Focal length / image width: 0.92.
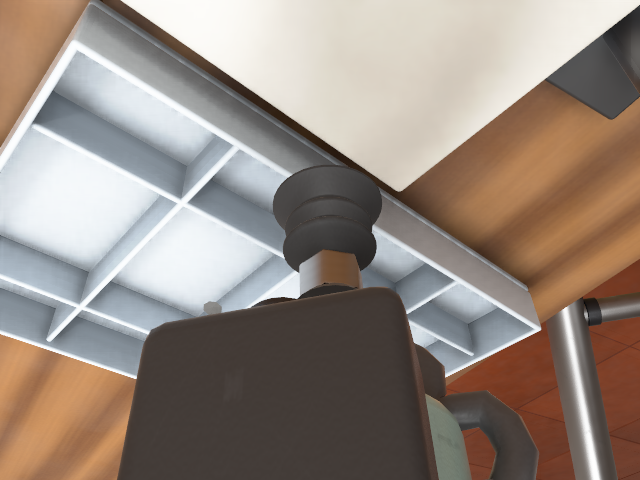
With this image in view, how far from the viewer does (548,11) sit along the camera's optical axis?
18.9 centimetres

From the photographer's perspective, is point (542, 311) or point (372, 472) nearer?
point (372, 472)

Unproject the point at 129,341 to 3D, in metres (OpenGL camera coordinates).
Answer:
(-0.112, -0.060, -0.349)

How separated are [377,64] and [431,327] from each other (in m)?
0.164

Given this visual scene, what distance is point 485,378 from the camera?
80.30 inches

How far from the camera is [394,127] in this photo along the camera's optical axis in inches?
8.78

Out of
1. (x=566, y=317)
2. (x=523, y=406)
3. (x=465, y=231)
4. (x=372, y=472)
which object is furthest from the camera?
(x=523, y=406)

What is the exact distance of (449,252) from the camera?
287mm

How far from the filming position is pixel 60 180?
259 millimetres

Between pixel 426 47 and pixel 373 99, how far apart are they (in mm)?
26

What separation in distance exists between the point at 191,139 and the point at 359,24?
0.288 ft

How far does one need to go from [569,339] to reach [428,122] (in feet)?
2.100

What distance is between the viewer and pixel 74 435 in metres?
0.465

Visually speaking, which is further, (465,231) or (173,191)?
(465,231)

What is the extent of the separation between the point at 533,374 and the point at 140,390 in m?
2.148

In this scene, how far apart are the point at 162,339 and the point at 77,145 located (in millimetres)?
171

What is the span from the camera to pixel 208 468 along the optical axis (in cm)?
5.7

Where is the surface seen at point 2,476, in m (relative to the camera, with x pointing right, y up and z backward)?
(-0.280, -0.209, -0.523)

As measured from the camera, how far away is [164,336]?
0.069 meters

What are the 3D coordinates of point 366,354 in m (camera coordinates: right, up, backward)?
(0.005, -0.012, -0.061)

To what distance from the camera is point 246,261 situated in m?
0.304

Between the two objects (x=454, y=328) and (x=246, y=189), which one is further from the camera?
(x=454, y=328)

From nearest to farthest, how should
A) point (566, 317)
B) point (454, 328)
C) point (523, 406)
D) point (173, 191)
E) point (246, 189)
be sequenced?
1. point (173, 191)
2. point (246, 189)
3. point (454, 328)
4. point (566, 317)
5. point (523, 406)
